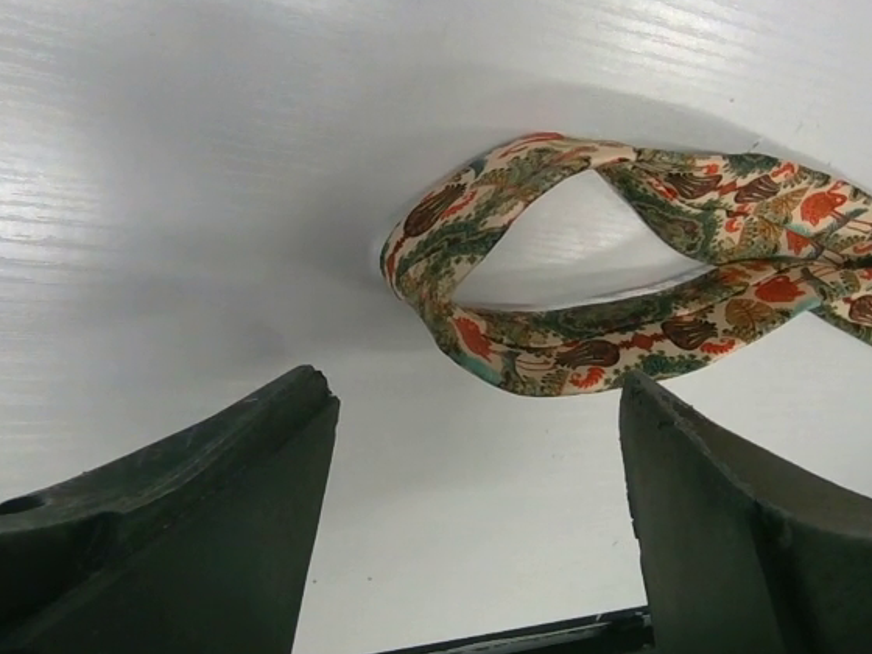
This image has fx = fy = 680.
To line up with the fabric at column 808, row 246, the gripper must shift right.
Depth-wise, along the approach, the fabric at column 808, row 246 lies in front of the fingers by 8.3 centimetres.
